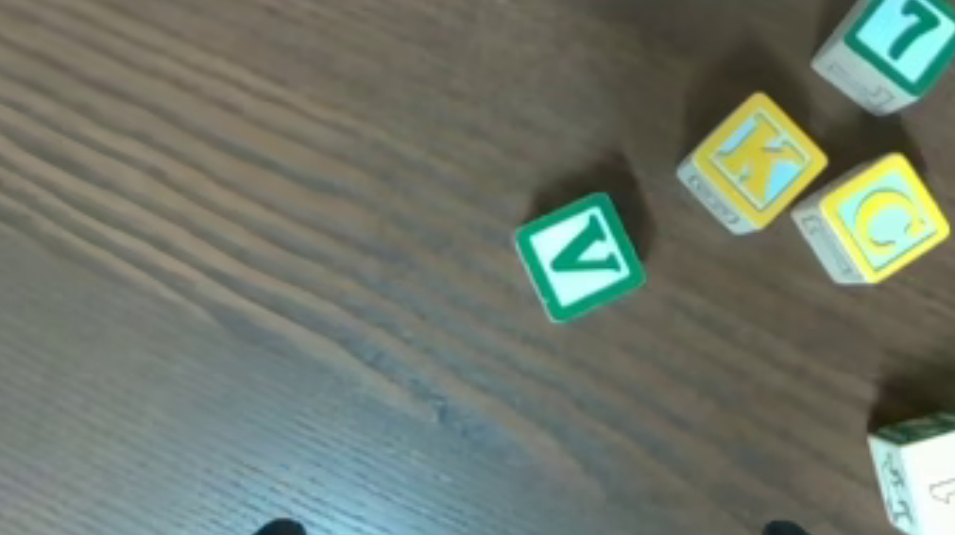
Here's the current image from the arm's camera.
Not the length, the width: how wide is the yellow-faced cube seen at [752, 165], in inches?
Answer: 1.4 in
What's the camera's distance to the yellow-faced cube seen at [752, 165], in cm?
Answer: 27.1 cm
